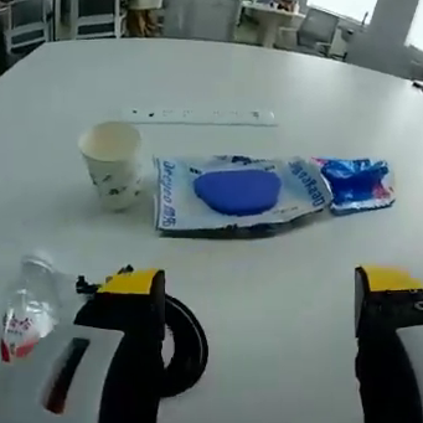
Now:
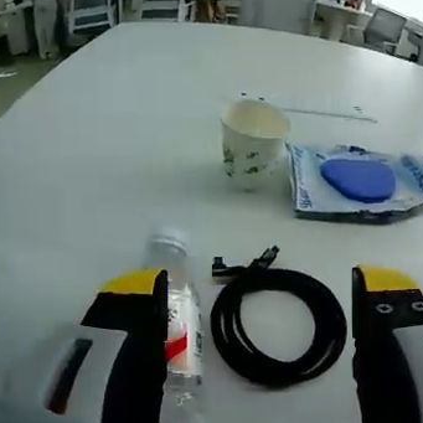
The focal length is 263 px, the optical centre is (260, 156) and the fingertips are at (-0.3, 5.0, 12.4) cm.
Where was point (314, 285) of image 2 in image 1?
[171, 303]
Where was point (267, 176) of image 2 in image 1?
[131, 197]
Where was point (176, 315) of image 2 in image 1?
[33, 324]
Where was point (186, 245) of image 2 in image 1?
[52, 265]
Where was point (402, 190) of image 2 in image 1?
[287, 199]
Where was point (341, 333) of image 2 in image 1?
[201, 350]
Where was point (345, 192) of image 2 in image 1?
[215, 207]
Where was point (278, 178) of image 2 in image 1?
[145, 196]
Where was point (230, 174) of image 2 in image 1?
[100, 196]
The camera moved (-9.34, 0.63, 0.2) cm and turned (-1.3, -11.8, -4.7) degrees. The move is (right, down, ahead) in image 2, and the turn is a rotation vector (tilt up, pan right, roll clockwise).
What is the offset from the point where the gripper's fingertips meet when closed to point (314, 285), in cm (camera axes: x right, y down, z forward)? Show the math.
In image 1: (171, 303)
Lens distortion: too large to triangulate
Depth: about 20.3 cm
Right of the camera: about 4.6 cm
Down from the camera: about 11.1 cm
Offset = (right, down, depth) - fingertips = (4.6, 11.1, 20.3) - (-0.3, 5.0, 12.4) = (4.9, 6.1, 7.9) cm
Between the fingers? no
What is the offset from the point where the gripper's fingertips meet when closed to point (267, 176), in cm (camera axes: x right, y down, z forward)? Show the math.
In image 1: (131, 197)
Lens distortion: too large to triangulate
Depth: about 28.5 cm
Right of the camera = (x - centre x) * depth / focal length = (267 - 260) * 28.5 / 263 = 0.8 cm
Down from the camera = (y - centre y) * depth / focal length = (176 - 156) * 28.5 / 263 = 2.2 cm
Offset = (right, down, depth) - fingertips = (0.8, 2.2, 28.5) - (-0.3, 5.0, 12.4) = (1.1, -2.8, 16.1) cm
Between the fingers? no
